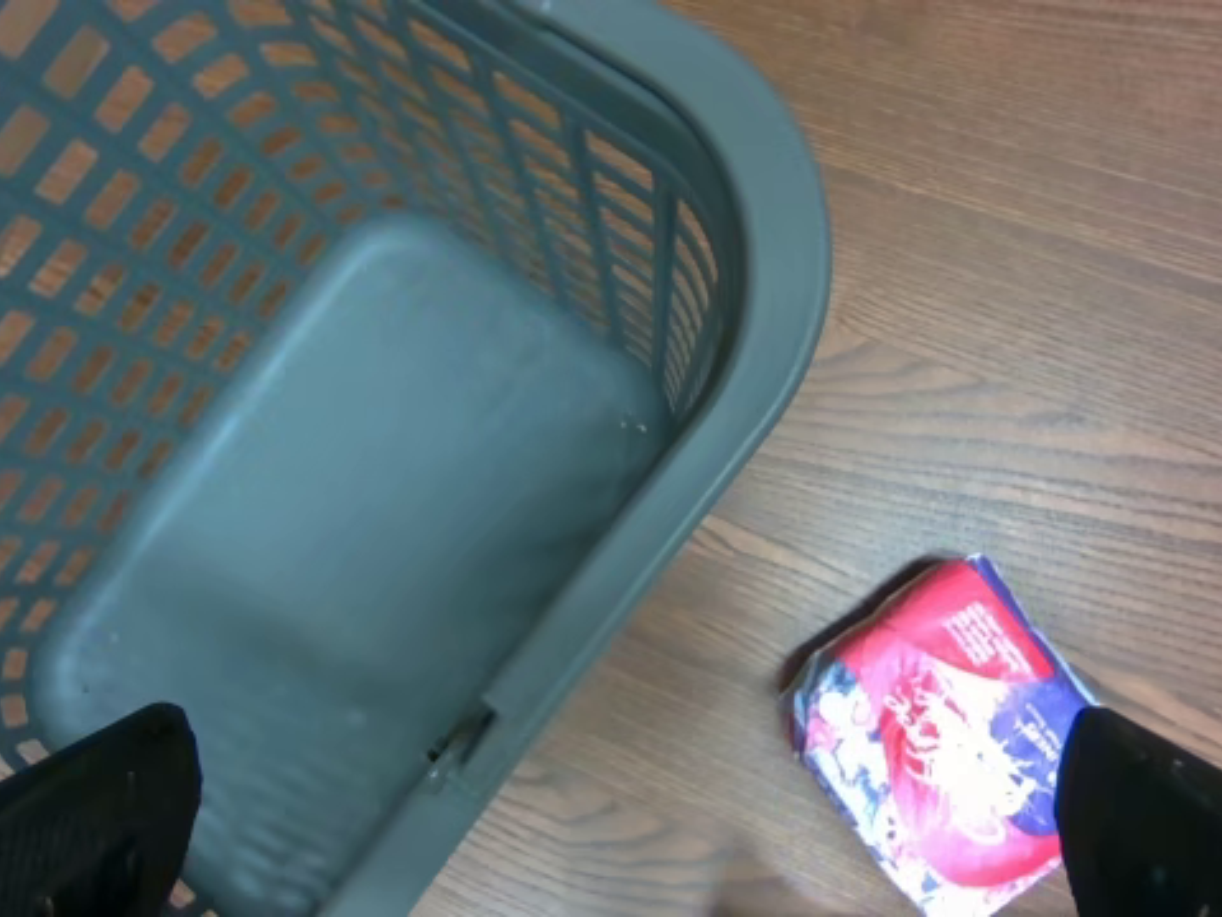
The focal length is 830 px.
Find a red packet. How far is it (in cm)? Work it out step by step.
Location: (935, 699)
Edges: (852, 820), (1062, 667)
Span in pixels = √((1062 - 852)² + (820 - 667)²) = 260 px
True span ≈ 11.9 cm
Depth = focal length × true span / span in pixels = 830 × 11.9 / 260 = 38.0 cm
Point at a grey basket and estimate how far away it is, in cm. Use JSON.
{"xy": [314, 289], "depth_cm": 47.1}
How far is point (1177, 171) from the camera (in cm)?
45.0
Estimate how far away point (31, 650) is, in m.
0.46
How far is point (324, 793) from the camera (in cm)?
45.1
